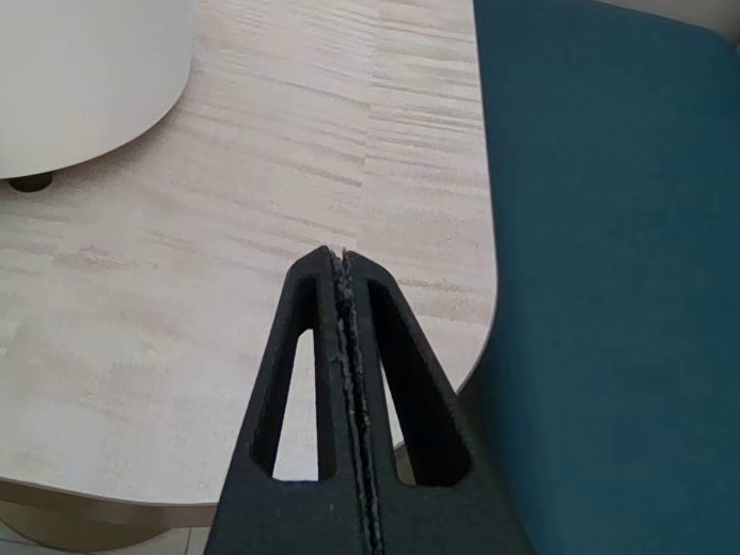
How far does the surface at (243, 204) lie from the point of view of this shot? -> 0.333 m
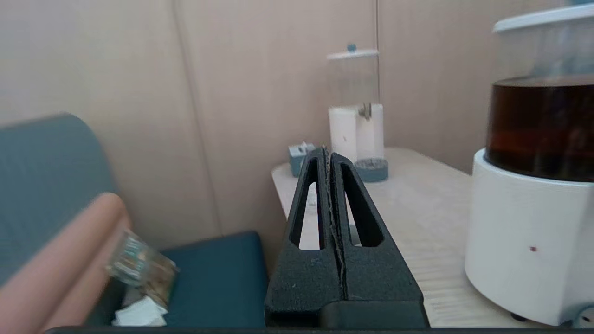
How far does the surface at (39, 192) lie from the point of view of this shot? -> 0.808 m
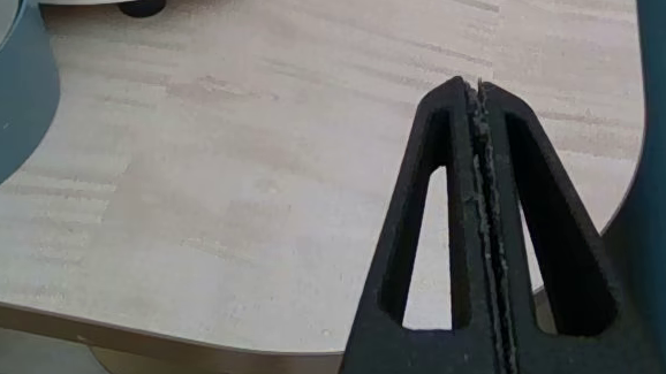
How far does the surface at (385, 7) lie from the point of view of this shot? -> 0.343 m
